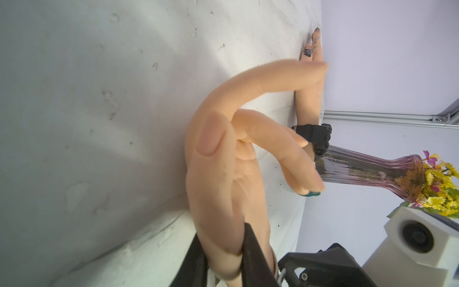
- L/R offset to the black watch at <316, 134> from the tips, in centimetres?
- Roughly 14.9 centimetres right.
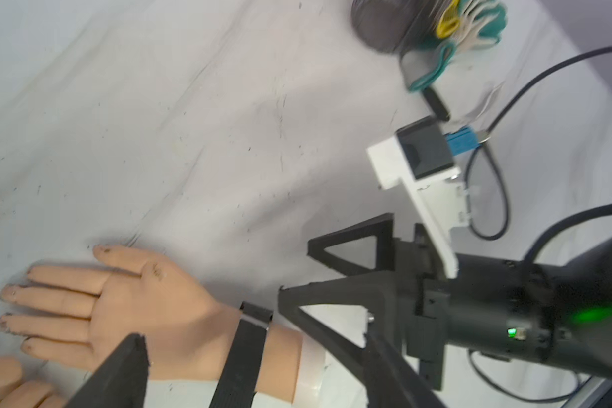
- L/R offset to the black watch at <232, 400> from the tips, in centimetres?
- Roughly 1.5 centimetres left.
